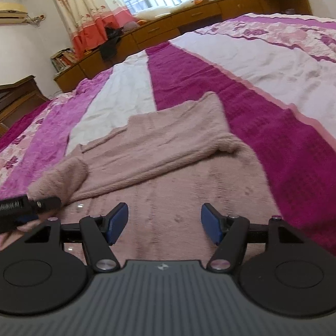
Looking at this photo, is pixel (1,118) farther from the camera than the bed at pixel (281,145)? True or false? true
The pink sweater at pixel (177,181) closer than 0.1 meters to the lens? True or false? false
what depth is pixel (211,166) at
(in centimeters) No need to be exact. 20 centimeters
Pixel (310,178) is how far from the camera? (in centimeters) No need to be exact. 14 centimeters
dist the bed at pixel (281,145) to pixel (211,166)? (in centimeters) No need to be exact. 8 centimeters
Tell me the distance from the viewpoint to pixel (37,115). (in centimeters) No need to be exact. 117 centimeters
